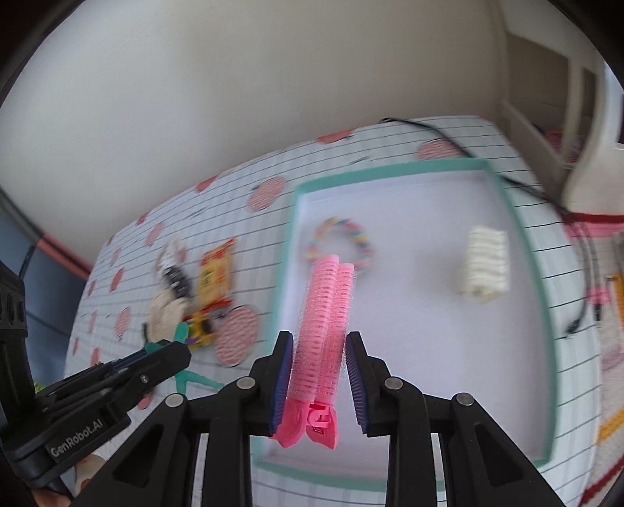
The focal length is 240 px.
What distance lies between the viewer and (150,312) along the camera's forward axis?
251 millimetres

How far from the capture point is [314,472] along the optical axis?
13.6 cm

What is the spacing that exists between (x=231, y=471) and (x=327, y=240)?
0.745 feet

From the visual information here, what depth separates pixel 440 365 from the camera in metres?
0.157

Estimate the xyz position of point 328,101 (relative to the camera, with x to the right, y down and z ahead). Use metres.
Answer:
(0.024, -0.332, 0.369)

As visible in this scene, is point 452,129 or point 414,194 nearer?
point 414,194

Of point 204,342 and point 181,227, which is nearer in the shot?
point 204,342

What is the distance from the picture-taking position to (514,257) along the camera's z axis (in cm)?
16.3

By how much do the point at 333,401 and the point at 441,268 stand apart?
146mm

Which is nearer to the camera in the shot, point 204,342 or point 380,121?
point 204,342

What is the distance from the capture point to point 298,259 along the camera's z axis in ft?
0.825

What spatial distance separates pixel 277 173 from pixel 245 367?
0.293 meters

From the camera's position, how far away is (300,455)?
160 millimetres

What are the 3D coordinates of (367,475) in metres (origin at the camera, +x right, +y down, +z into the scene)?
(0.040, 0.155, 0.135)

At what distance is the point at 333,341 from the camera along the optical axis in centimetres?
11.7

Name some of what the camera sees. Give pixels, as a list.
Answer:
- tray [534, 288]
- bracelet [343, 243]

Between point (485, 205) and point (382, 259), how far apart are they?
13.1 centimetres

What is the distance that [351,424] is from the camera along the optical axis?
0.528 ft
